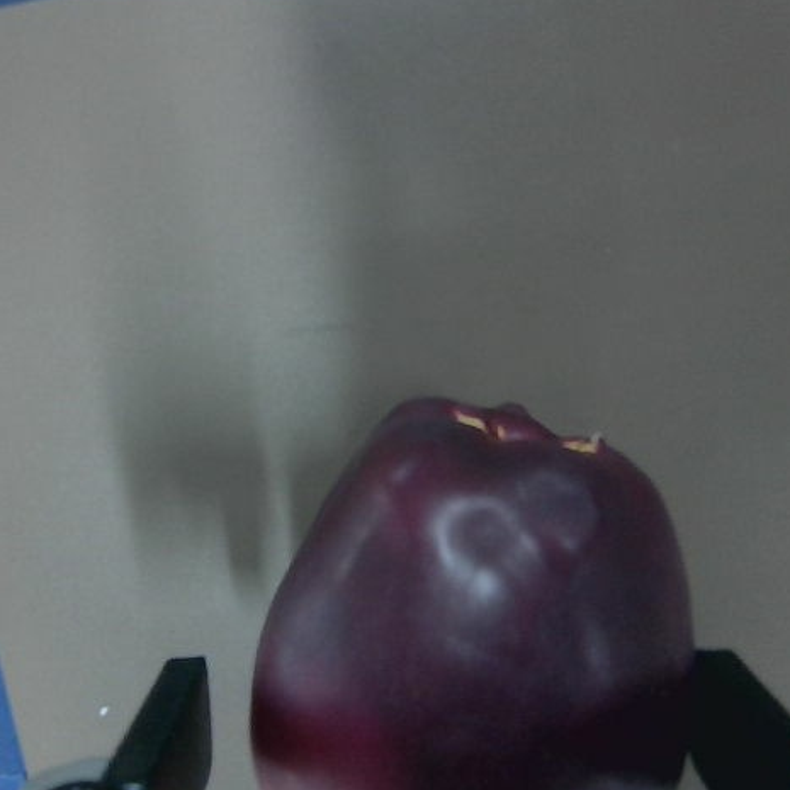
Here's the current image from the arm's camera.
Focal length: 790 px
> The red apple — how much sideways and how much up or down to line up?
right: 0.4 centimeters, up: 1.9 centimeters
